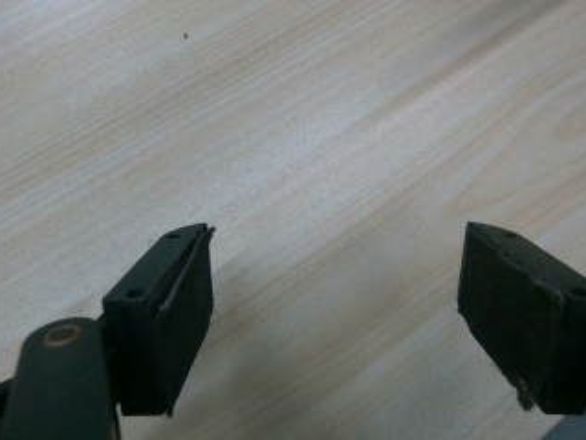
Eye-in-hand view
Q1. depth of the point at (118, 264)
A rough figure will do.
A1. 12 cm

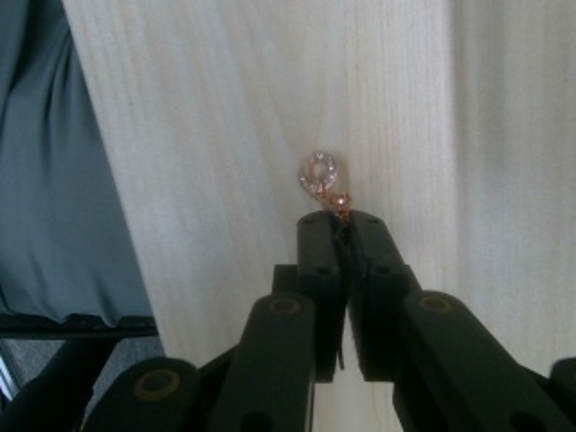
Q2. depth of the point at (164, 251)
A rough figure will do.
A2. 13 cm

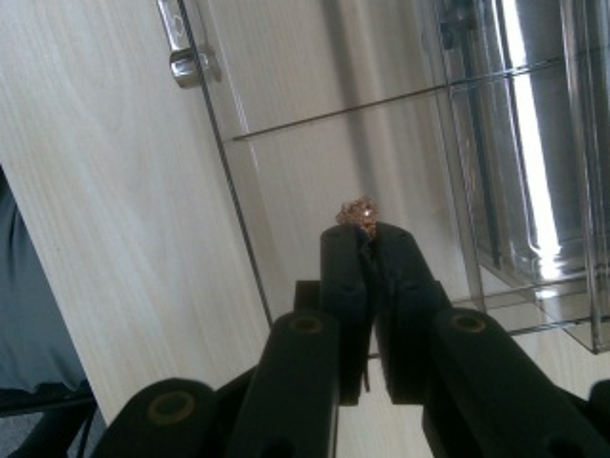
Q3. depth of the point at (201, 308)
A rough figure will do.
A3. 23 cm

